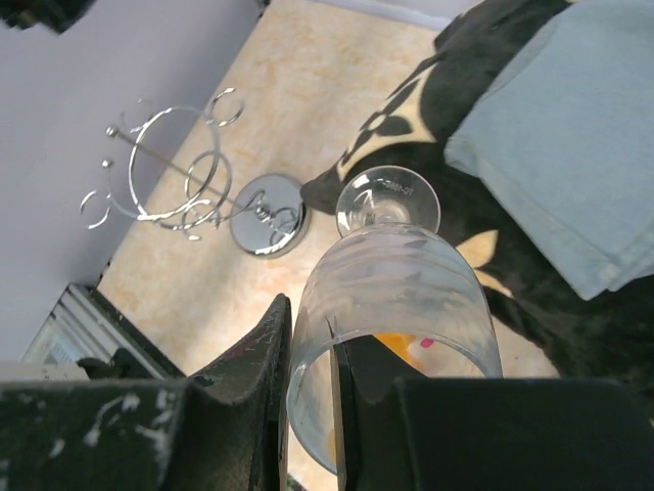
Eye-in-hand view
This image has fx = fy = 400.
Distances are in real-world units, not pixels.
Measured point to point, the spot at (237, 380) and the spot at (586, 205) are 32.1cm apart.
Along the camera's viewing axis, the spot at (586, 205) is 30.5cm out.
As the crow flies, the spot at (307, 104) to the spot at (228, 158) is 17.7cm.
